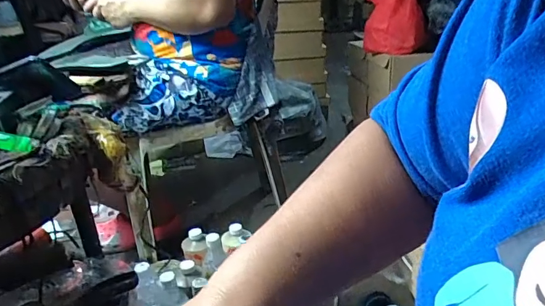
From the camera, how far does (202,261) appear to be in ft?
3.347

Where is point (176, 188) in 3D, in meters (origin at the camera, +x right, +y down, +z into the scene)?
(-0.361, 0.136, 1.645)

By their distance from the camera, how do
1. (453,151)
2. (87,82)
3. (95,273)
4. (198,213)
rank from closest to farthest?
1. (453,151)
2. (95,273)
3. (87,82)
4. (198,213)

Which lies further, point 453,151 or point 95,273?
point 95,273

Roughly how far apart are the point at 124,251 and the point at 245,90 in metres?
0.574

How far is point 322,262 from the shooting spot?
0.256m

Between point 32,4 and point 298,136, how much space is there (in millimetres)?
1046

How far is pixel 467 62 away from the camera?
22.7 centimetres

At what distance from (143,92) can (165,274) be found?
0.392 m

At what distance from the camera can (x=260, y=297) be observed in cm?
23.1

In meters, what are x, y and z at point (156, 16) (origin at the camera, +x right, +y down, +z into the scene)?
(-0.248, -0.291, 0.948)

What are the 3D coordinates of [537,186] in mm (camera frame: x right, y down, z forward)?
(94, 12, 149)

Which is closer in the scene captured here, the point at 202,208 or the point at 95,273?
the point at 95,273

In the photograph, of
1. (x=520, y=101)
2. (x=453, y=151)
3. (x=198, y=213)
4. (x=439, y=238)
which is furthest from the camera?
(x=198, y=213)

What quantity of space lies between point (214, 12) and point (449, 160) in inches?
29.92

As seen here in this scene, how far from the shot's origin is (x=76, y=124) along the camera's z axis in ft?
1.823

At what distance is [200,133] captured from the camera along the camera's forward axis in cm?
106.0

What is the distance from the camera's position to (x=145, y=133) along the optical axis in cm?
99.0

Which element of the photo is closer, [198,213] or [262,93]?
[262,93]

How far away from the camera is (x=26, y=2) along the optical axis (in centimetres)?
155.0

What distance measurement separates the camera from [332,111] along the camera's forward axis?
2116mm

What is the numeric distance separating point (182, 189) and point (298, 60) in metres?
0.752

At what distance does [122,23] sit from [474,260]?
3.416 ft
